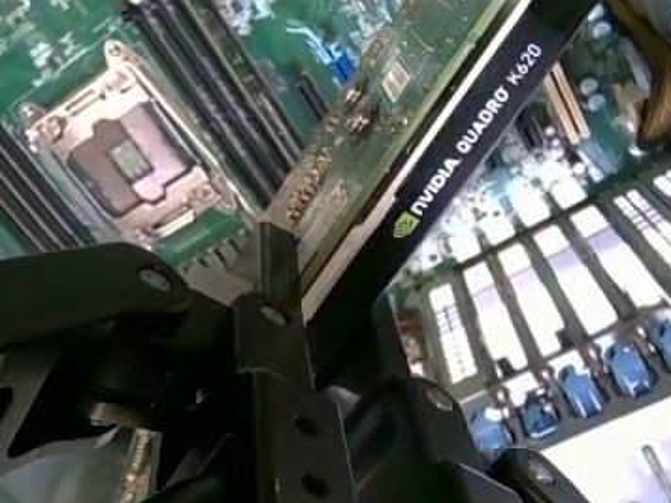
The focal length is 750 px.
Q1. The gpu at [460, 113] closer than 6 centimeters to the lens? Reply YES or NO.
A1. NO

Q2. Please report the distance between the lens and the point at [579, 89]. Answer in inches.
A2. approximately 14.5 inches

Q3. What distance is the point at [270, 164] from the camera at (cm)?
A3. approximately 38.1 centimeters

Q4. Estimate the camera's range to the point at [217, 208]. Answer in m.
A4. approximately 0.391 meters

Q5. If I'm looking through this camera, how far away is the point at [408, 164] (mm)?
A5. approximately 124 millimeters

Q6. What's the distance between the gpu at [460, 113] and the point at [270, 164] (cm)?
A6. approximately 26.6 centimeters

